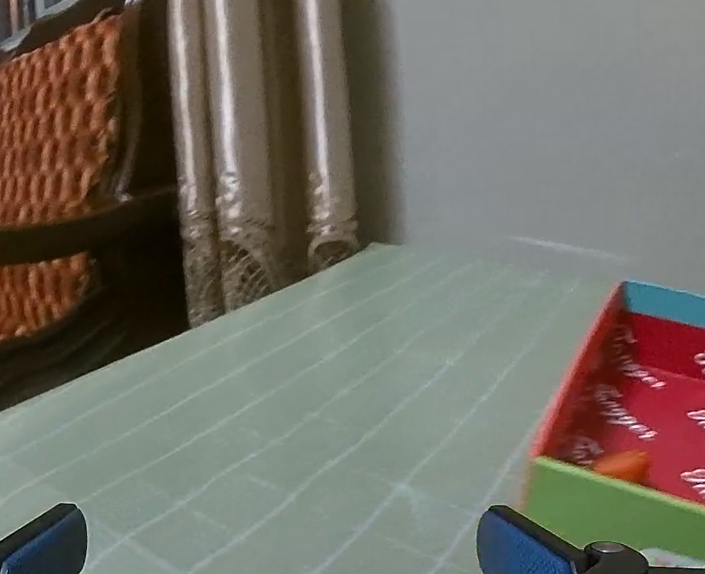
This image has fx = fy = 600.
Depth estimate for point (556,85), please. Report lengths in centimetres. 61.3
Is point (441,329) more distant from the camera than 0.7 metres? Nope.
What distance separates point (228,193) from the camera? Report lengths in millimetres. 687
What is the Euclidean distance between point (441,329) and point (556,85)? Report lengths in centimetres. 34.3
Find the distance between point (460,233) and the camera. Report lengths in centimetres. 72.7
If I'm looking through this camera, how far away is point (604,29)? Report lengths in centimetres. 56.3
